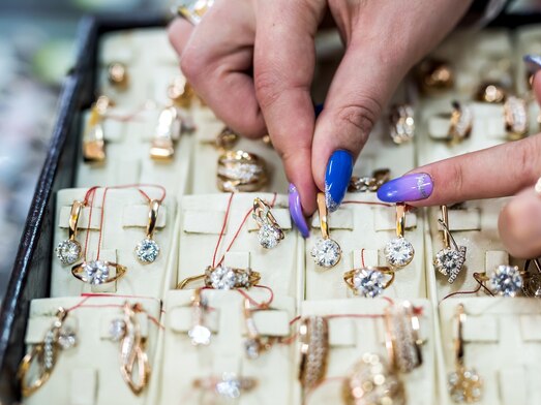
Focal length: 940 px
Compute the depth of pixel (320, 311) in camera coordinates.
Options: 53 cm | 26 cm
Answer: 26 cm
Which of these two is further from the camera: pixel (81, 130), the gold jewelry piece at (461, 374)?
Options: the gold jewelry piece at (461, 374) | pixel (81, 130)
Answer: pixel (81, 130)
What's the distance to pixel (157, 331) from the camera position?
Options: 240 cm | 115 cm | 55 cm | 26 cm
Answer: 26 cm
